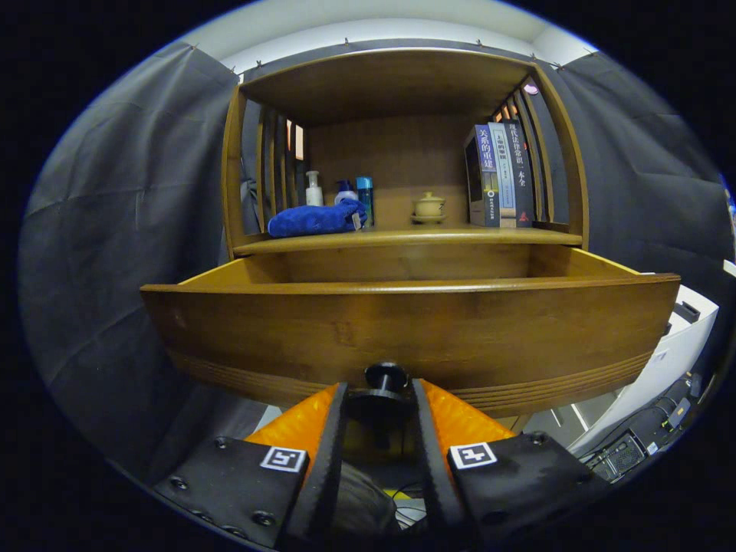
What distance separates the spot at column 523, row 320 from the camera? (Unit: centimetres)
12.5 centimetres
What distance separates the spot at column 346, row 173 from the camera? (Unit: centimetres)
62.8 centimetres
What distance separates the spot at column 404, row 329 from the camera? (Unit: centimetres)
13.8 centimetres
